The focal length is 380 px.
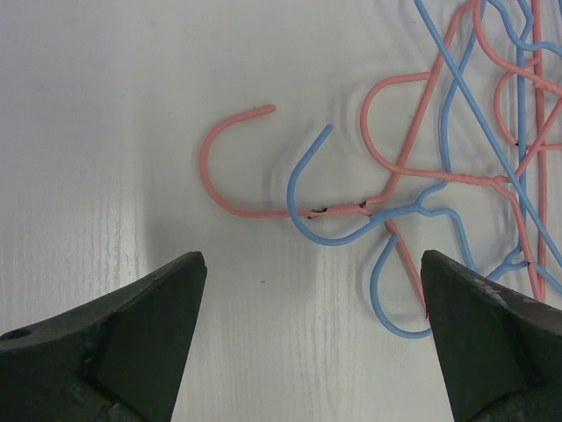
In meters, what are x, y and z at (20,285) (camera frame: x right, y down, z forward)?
(-0.118, 0.034, 0.184)

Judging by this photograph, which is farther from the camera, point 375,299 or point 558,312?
point 375,299

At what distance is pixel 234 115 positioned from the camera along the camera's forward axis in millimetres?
201

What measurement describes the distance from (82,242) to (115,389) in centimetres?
12.0

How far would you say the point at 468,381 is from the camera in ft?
0.33

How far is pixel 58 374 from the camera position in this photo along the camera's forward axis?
0.07 meters

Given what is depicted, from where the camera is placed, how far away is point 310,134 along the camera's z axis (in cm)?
20.9

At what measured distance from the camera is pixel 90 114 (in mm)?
189

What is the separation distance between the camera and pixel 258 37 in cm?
20.3

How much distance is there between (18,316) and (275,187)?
13.3cm

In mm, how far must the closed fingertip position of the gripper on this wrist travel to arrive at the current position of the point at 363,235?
75

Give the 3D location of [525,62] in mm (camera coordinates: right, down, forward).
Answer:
(161, -98, 234)

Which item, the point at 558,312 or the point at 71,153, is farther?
the point at 71,153

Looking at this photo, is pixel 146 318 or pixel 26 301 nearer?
pixel 146 318

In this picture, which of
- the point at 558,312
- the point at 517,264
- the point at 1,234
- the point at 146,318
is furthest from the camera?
the point at 517,264

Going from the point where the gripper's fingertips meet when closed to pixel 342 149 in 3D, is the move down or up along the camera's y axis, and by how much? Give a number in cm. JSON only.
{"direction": "up", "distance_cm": 5.4}

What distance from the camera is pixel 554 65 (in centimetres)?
23.9

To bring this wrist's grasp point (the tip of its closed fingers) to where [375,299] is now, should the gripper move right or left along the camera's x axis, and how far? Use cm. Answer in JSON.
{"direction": "right", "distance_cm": 3.9}

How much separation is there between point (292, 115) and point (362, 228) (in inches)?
2.86

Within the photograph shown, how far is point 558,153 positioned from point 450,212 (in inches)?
3.78

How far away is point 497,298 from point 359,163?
0.439 feet

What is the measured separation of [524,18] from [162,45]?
228 mm

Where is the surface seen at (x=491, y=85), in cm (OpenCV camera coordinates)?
(13.5, -8.0, 23.0)

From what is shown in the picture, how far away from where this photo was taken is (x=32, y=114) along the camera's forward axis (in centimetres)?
18.5

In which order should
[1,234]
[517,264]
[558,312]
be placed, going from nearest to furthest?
[558,312], [1,234], [517,264]

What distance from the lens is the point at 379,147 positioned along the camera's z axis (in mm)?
216

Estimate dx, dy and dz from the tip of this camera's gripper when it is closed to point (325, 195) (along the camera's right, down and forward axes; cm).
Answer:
(1.3, -2.8, 6.1)
